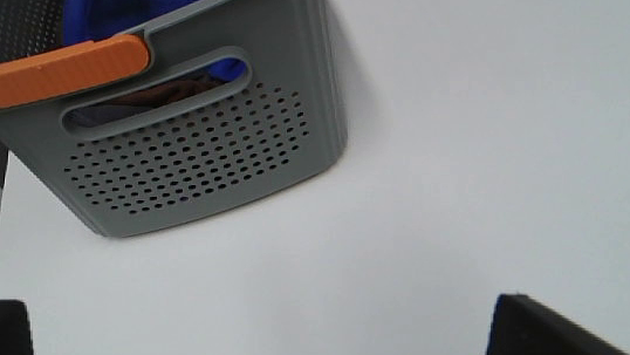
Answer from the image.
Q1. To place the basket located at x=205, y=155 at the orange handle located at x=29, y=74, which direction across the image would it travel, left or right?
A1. Left.

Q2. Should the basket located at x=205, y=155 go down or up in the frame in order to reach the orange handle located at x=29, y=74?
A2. Up.

